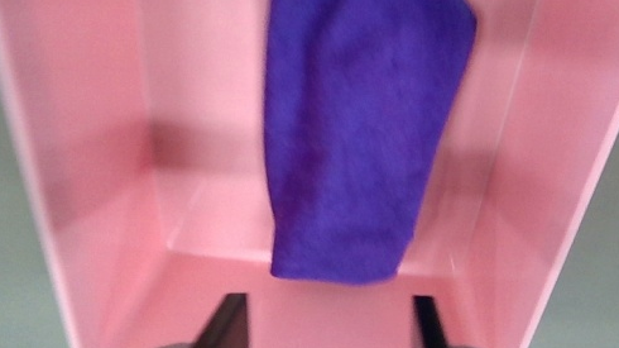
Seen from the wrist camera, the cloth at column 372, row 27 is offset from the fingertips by 15 mm right.
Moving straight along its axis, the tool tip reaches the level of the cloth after 107 mm.
